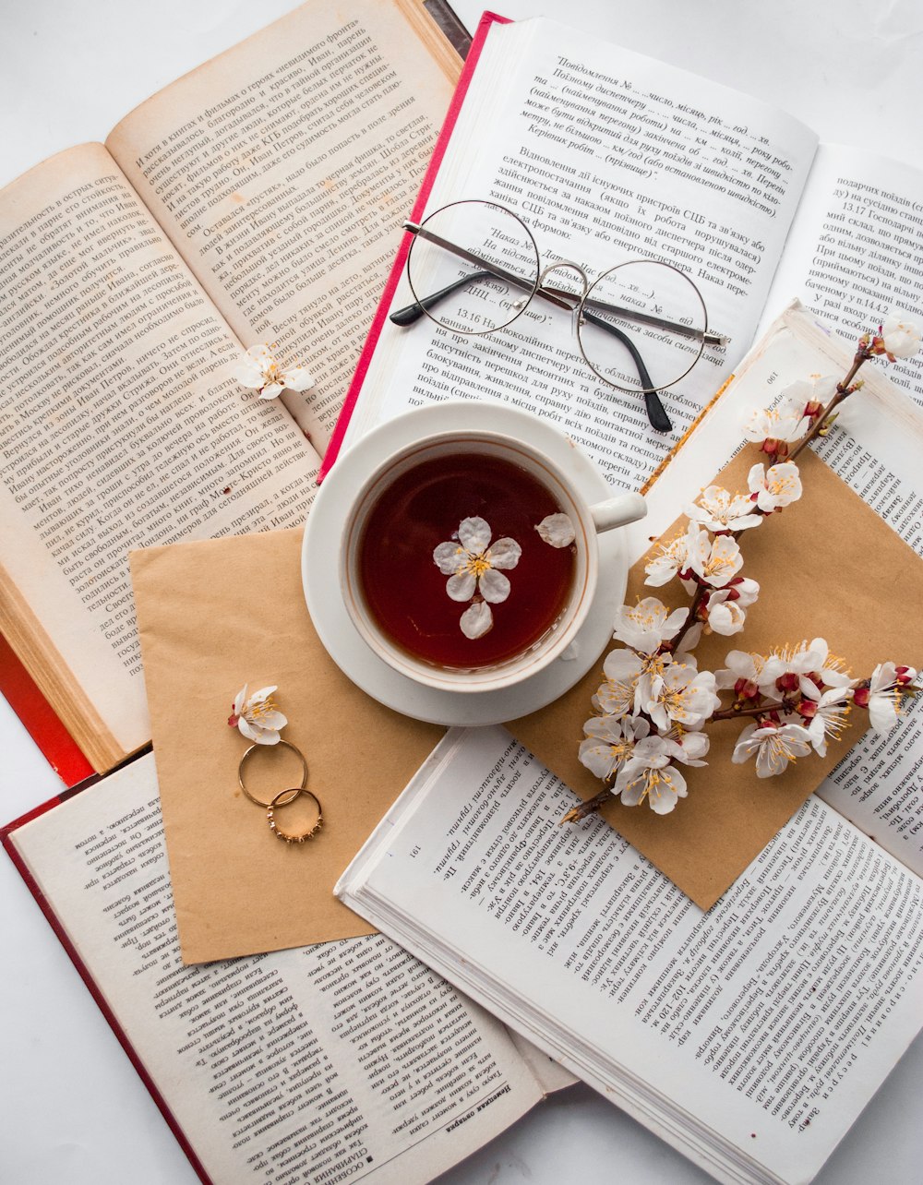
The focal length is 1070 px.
1. Between the white teacup at (564,505) and the round eyeglasses at (609,308), what's the distance?
10.3 centimeters
2. How wide is the white saucer at (341,622), so I know how far to open the claw?
12.9 centimeters
3. Tell me how wide the white teacup at (564,505) is.
9.6 centimeters
4. Give your best guess for how wide the book page at (600,215) is.
15.0 centimeters
